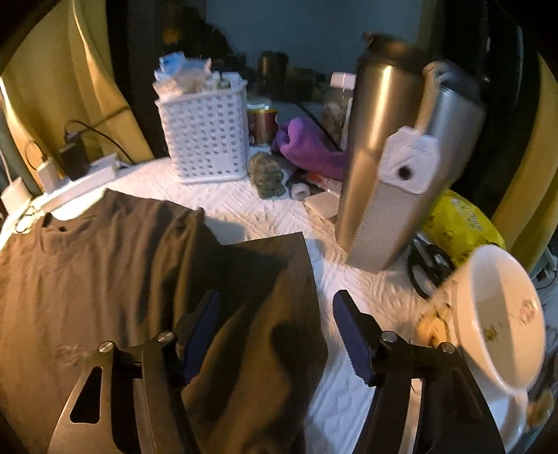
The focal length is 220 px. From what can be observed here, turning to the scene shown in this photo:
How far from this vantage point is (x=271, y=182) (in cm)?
21.7

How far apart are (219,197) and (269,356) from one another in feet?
0.574

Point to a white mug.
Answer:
[495, 321]

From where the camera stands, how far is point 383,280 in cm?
16.2

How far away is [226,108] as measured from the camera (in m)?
0.189

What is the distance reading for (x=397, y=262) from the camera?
0.173m

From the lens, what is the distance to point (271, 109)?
29.4cm

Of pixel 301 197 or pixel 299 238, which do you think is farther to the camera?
pixel 301 197

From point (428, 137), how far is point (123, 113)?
0.364 m

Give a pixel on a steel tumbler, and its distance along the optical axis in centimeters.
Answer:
(394, 168), 8.9 centimeters

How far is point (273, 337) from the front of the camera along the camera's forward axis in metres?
0.128

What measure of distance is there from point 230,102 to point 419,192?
0.191 m

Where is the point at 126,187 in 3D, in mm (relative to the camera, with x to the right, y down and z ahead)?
(-226, -78, 259)

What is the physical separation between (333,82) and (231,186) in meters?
0.186

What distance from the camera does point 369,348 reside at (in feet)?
0.216

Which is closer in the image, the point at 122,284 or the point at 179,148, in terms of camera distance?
the point at 122,284

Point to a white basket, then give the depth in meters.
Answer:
(206,140), 0.214 meters

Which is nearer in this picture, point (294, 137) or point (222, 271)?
point (222, 271)

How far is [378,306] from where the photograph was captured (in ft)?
0.484

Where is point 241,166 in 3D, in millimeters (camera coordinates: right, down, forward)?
(-43, -88, 248)
